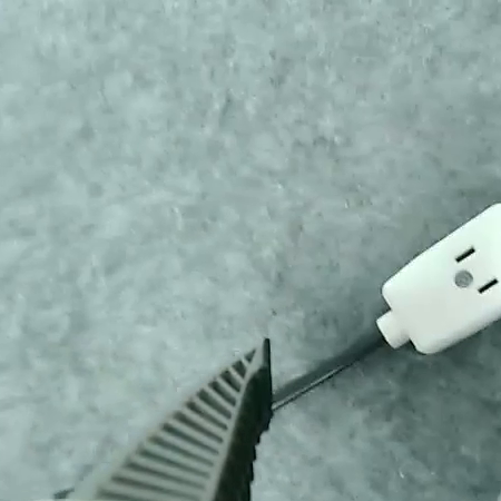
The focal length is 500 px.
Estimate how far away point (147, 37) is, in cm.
24.4
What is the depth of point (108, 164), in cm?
22.8
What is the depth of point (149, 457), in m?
0.086
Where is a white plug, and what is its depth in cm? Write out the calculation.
Pixel: (491, 266)
Edges: (433, 246), (486, 325)
Size in the image = sqrt((486 - 433)**2 + (325 - 246)**2) = 95 px
True size ~ 3.1 cm
Distance = focal length * true size / size in the image = 500 * 3.1 / 95 = 16.3 cm
